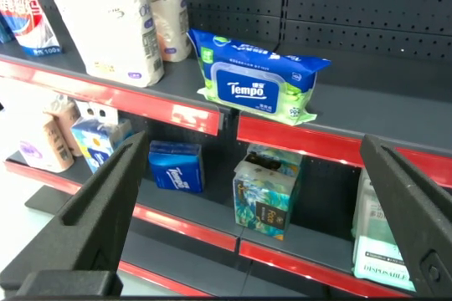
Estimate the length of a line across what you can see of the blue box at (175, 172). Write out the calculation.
True size: about 12.5 cm
Edge pixels: (174, 189), (178, 143)
Size in the image = sqrt((178 - 174)^2 + (189 - 143)^2) = 46 px
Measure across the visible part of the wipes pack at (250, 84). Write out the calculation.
True size: about 8.9 cm
Edge pixels: (244, 110), (259, 48)
Size in the image = sqrt((259 - 244)^2 + (110 - 48)^2) = 64 px
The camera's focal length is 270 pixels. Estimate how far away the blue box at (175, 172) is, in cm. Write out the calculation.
Depth = focal length * true size / size in the image = 270 * 12.5 / 46 = 73.4 cm
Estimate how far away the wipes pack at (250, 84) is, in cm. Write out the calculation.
Depth = focal length * true size / size in the image = 270 * 8.9 / 64 = 37.5 cm
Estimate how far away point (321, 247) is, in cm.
64.7
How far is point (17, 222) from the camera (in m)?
1.109
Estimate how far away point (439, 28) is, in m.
0.492
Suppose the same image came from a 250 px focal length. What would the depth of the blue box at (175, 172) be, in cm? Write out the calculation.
Depth = focal length * true size / size in the image = 250 * 12.5 / 46 = 67.9 cm
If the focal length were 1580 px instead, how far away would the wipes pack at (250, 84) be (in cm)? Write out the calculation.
Depth = focal length * true size / size in the image = 1580 * 8.9 / 64 = 219.7 cm
